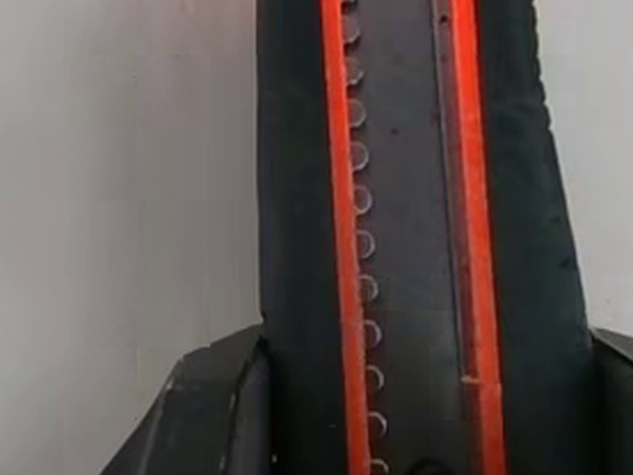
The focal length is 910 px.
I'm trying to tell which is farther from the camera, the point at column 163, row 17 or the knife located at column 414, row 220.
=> point at column 163, row 17
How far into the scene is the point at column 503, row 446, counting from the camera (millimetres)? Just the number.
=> 84
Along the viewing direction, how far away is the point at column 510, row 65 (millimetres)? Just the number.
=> 97
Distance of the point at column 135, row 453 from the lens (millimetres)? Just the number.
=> 72
